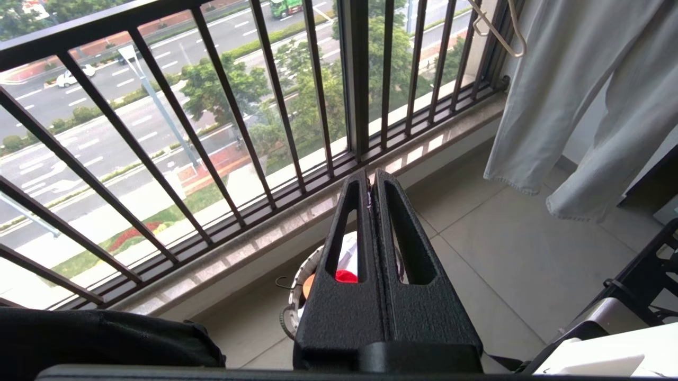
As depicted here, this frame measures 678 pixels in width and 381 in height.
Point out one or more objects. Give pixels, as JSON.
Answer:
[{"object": "laundry basket", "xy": [302, 275]}, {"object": "garment", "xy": [346, 276]}]

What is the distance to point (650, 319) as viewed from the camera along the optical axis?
0.49 m

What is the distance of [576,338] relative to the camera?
18.01 inches

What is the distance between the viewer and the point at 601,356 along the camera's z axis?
13.78 inches
